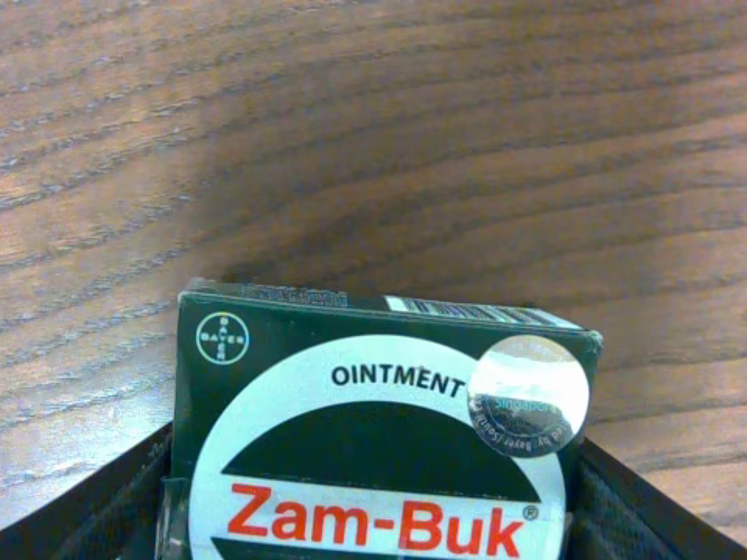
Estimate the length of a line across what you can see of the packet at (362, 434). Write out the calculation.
Real size ~ 5.8 cm
Edges: (174, 418), (576, 453)
Apparent size = sqrt((576 - 174)**2 + (453 - 418)**2) = 404 px
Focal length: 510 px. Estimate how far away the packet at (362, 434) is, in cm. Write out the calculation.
Distance = focal length * real size / apparent size = 510 * 5.8 / 404 = 7.3 cm
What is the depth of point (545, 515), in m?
0.074
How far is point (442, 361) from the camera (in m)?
0.072
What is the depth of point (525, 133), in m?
0.095
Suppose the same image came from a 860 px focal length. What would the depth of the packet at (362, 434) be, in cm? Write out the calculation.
Distance = focal length * real size / apparent size = 860 * 5.8 / 404 = 12.3 cm
